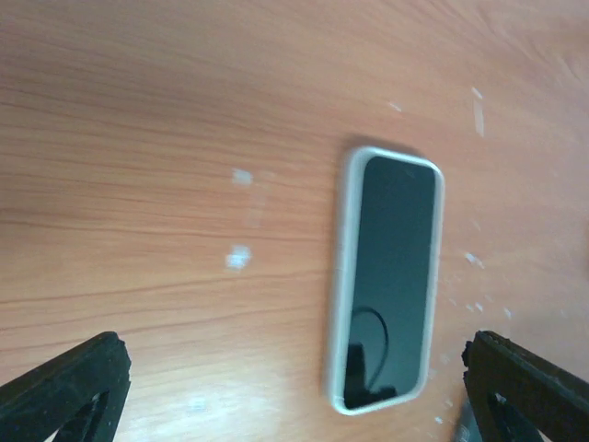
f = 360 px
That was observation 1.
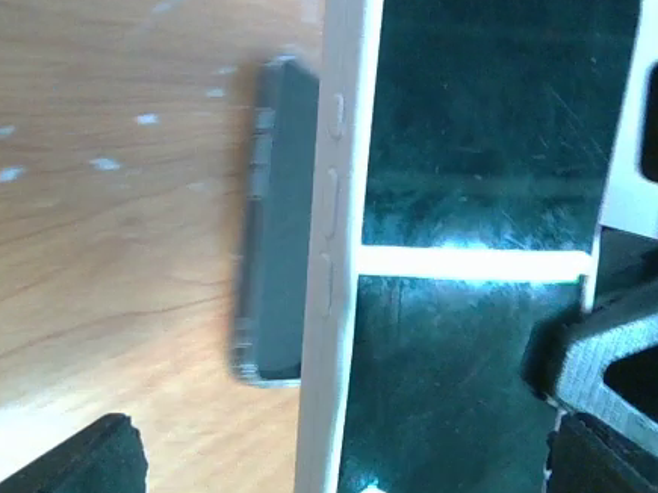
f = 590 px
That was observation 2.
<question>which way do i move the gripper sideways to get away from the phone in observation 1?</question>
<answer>left</answer>
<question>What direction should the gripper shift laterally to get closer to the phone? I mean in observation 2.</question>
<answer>right</answer>
